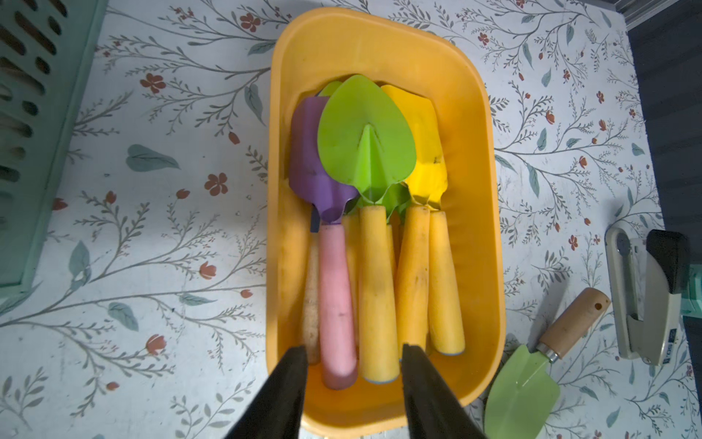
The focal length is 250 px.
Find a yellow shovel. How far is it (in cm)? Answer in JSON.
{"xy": [421, 132], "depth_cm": 19.5}
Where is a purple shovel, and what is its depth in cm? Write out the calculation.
Pixel: (310, 159)
Edges: (308, 97), (356, 377)
Size in pixels = √((356 − 308)² + (377 − 97)²) = 284 px
True size ≈ 19.1 cm
Distance from the camera = focal length × true size / size in pixels = 250 × 19.1 / 284 = 16.8 cm
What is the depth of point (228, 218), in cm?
18.6
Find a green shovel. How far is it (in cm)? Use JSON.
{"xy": [364, 132], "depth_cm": 17.0}
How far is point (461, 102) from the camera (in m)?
0.205
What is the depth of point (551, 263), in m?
0.287
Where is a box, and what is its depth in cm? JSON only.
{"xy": [476, 235], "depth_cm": 19.3}
